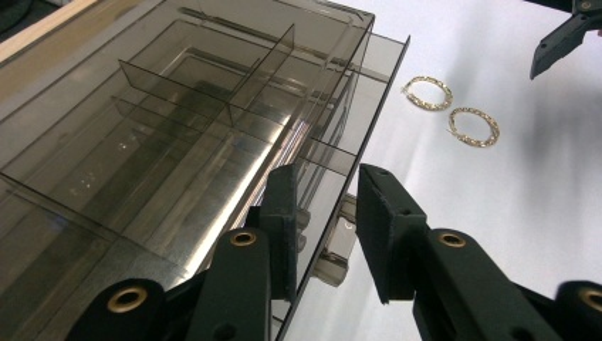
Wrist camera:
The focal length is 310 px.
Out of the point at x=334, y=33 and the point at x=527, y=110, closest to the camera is the point at x=334, y=33.
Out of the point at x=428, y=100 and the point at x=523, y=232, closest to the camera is the point at x=523, y=232.
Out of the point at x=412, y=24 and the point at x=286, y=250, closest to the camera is the point at x=286, y=250.
